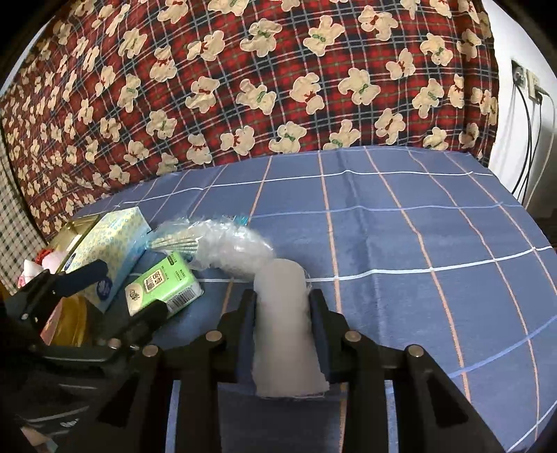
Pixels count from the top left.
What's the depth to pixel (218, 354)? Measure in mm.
Around 69 millimetres.
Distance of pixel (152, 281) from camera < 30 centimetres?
yes
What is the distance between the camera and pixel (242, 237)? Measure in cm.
That's 16.8 centimetres.
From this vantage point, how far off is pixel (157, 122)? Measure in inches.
It's about 13.1 inches away.
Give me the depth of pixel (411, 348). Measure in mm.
Close to 64 millimetres.
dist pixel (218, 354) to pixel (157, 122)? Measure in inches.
17.5 inches or so.
